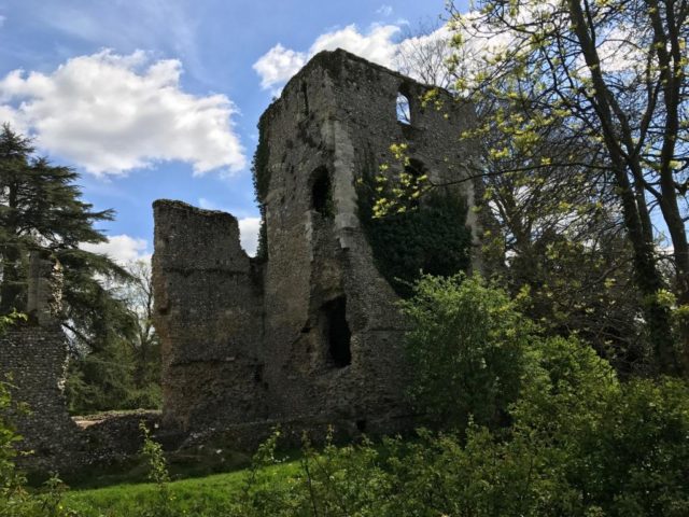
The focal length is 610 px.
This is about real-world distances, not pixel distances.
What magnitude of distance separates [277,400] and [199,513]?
8168 millimetres

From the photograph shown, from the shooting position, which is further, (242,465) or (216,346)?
(216,346)

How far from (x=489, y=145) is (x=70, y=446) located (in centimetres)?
981

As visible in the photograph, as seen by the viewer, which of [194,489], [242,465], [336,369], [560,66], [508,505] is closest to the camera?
[508,505]

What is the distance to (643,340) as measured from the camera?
7.71 meters

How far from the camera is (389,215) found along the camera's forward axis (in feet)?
50.0

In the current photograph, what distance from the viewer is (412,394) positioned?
41.8ft

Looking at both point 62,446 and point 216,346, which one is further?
point 216,346

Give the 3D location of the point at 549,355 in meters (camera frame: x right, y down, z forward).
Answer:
(4.41, 2.10, 13.17)

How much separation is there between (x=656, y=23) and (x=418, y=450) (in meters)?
5.69

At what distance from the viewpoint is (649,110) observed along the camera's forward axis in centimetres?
704

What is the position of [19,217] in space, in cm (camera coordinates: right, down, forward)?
(-1236, -158, 2331)

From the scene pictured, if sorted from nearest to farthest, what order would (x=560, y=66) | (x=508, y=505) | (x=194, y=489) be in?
(x=508, y=505) → (x=560, y=66) → (x=194, y=489)

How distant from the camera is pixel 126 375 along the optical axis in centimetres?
2241

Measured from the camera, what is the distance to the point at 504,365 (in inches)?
481

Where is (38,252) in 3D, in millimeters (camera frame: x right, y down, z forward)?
(-7254, -140, 14500)

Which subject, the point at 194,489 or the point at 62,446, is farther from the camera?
the point at 62,446

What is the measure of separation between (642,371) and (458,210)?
30.1 ft

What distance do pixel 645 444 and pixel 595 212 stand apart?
3246mm

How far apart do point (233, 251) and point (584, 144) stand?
1135 cm

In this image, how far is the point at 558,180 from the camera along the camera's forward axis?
25.0 ft

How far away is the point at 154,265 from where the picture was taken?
16.0 metres

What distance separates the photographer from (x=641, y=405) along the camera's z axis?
17.3ft
